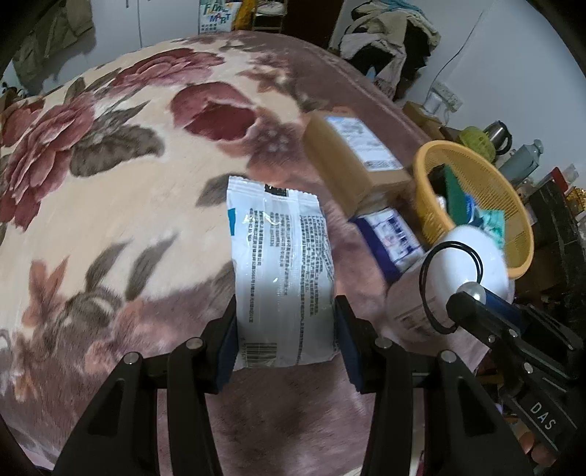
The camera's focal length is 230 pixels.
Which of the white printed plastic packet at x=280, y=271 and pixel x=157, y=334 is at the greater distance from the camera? pixel x=157, y=334
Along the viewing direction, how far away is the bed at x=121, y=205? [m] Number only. 0.263
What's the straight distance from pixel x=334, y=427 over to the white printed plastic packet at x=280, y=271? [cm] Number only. 21.5
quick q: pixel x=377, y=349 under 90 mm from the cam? Yes.
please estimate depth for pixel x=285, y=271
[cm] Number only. 10.1
